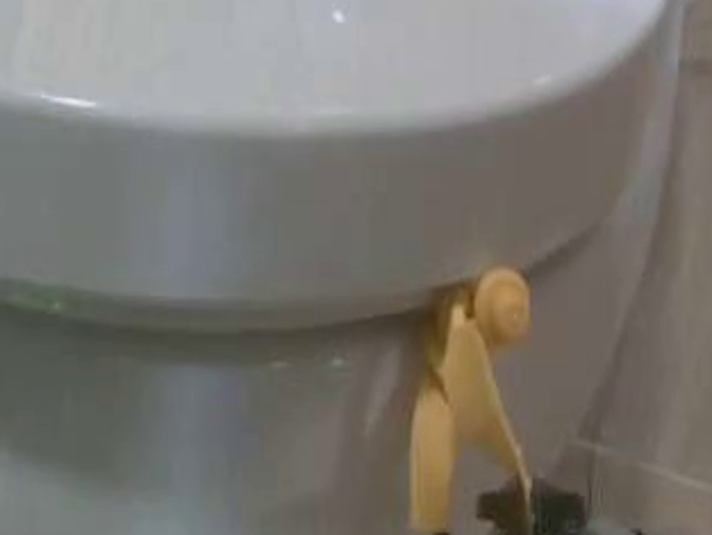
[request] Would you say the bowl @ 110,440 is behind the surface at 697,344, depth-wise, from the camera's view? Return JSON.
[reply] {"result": false}
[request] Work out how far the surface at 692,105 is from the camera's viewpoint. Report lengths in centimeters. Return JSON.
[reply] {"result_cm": 74.6}
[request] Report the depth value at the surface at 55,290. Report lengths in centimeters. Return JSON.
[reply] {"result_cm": 18.6}
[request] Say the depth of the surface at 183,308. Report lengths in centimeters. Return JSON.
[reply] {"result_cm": 18.5}
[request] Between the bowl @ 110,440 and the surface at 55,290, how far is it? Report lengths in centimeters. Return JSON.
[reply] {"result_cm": 3.9}
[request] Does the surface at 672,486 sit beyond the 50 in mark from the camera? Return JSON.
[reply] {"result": false}
